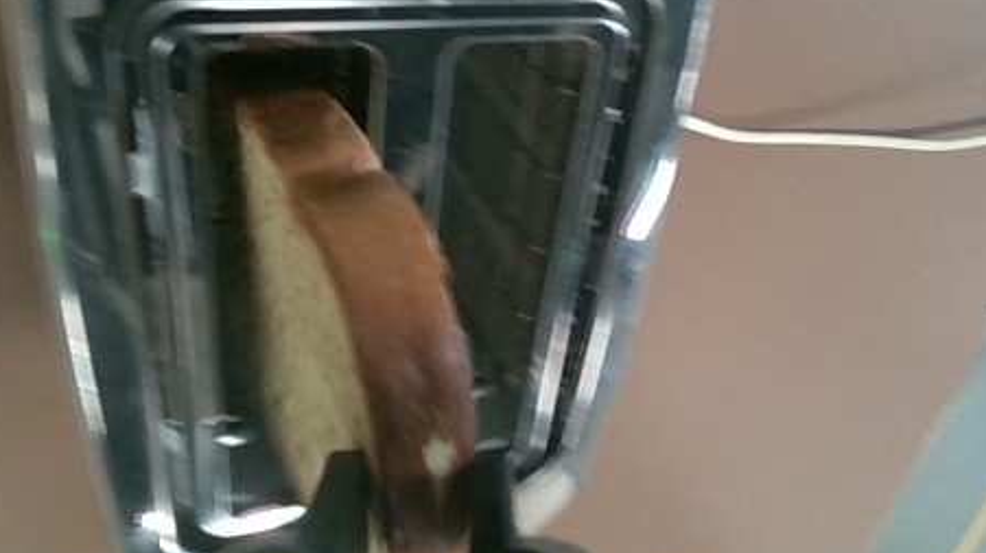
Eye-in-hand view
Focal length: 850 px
Euclidean distance, fingertips → the bread near (353, 302)?
46 mm
